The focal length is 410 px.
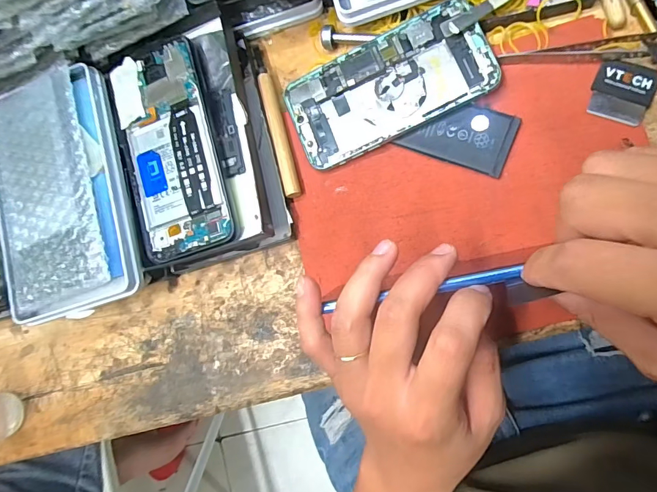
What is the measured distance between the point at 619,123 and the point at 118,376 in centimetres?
42.0

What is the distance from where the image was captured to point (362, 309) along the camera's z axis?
213 millimetres

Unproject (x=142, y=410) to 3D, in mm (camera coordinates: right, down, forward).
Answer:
(-144, 129, 341)

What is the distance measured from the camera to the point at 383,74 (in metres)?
0.303

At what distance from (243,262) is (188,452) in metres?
0.924

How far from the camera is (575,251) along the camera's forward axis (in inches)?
5.96

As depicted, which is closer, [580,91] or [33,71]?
[580,91]

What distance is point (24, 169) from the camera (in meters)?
0.328

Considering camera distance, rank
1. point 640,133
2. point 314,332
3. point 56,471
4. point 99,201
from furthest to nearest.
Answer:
1. point 56,471
2. point 99,201
3. point 640,133
4. point 314,332

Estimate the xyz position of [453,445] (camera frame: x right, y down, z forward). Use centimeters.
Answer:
(6.3, 10.1, 20.3)

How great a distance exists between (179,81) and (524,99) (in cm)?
24.9

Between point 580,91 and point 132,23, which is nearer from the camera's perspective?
point 580,91

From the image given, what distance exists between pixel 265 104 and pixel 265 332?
0.577 ft

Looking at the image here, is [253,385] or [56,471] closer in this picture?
[253,385]

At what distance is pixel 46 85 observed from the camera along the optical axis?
12.86 inches

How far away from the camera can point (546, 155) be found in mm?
274

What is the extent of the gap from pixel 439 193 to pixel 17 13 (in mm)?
296

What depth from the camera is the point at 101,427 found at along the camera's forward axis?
1.141ft

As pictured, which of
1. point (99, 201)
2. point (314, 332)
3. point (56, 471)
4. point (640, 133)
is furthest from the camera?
point (56, 471)

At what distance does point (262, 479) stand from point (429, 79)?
1.027 meters

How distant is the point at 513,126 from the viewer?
27.9 cm

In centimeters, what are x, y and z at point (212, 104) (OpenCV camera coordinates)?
(-8.3, -10.4, 31.2)

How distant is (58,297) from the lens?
31.6cm
